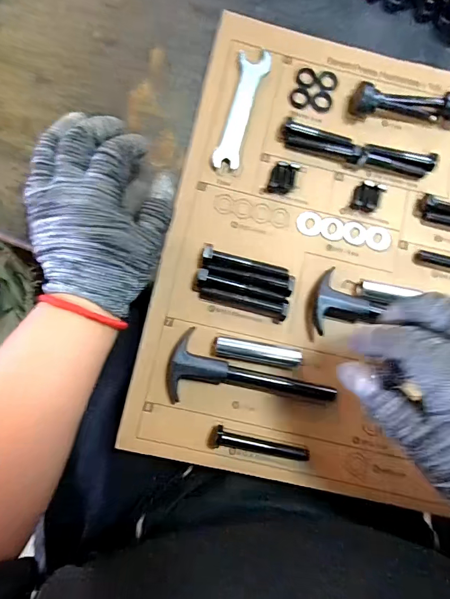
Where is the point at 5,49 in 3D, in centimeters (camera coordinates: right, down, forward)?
(-18.7, -21.4, 33.8)

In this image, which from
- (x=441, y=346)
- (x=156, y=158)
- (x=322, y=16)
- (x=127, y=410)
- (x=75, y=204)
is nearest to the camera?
(x=441, y=346)

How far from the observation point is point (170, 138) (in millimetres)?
341

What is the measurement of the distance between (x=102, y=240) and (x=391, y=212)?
0.241 m

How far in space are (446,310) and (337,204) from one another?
153 millimetres

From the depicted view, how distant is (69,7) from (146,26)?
0.229 ft

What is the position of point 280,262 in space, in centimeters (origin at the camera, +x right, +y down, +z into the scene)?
(4.7, -3.1, 33.2)

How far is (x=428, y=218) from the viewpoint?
1.116 ft

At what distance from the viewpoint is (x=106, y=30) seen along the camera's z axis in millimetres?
353

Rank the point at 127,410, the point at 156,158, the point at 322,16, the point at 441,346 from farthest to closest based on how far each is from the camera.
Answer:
1. the point at 322,16
2. the point at 156,158
3. the point at 127,410
4. the point at 441,346

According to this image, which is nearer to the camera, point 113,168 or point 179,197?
point 113,168

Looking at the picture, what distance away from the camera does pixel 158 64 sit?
348 millimetres

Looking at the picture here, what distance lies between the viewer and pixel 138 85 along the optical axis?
1.133 feet

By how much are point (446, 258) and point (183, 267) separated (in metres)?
0.224

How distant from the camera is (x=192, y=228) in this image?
0.326 metres

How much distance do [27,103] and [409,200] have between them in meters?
0.336

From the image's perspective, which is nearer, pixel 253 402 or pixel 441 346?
pixel 441 346

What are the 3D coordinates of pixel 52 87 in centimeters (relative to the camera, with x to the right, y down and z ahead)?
(-14.7, -18.0, 33.7)

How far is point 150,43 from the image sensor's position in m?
0.352

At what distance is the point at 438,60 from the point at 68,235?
38.0 cm

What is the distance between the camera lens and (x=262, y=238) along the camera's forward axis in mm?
333

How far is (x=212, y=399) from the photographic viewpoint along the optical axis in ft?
1.030

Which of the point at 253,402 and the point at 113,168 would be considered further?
the point at 253,402
